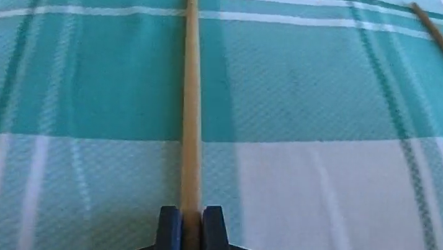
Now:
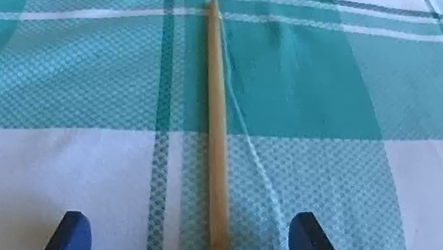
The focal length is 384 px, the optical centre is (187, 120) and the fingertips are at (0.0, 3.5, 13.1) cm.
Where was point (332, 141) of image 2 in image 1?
[169, 144]
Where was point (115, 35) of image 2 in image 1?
out of view
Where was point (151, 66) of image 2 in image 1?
out of view
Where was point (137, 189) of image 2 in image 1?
out of view
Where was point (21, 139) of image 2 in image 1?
out of view
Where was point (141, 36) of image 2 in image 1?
out of view
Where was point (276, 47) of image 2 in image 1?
[130, 41]
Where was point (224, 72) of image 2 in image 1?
[65, 71]
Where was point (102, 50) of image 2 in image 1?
out of view
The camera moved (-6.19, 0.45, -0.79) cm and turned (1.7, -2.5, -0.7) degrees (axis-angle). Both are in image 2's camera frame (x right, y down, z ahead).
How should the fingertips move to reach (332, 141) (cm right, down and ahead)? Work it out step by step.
Same point in image 1: (169, 144)
Lens distortion: small
Corrected for the turn = (169, 144) rotated by (-1.7, 2.5, 0.7) degrees = (185, 155)
Shift in x = 185 - 332 = -147 px
Pixels from centre = 185 - 187 = -2 px
Depth = (focal length * move right - pixels from centre * move ahead) / shift = (384 * (-6.19) - (-2) * (-0.79)) / (-147) = (-2376.96 - 1.58) / (-147) = -2378.54 / (-147) = 16.2 cm
Right of the camera: about 6.5 cm
Down from the camera: about 0.9 cm
Offset = (right, down, depth) - fingertips = (6.5, 0.9, 16.2) - (0.0, 3.5, 13.1) = (6.5, -2.6, 3.1) cm
Between the fingers? no
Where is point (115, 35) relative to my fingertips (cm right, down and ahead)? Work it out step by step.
Same point in image 1: out of view, so can't triangulate
Estimated depth: about 18.1 cm
Right of the camera = (x - centre x) * depth / focal length = (115 - 187) * 18.1 / 384 = -3.4 cm
Down from the camera = (y - centre y) * depth / focal length = (35 - 120) * 18.1 / 384 = -4.0 cm
Offset = (right, down, depth) - fingertips = (-3.4, -4.0, 18.1) - (0.0, 3.5, 13.1) = (-3.4, -7.5, 5.0) cm
Between the fingers? no
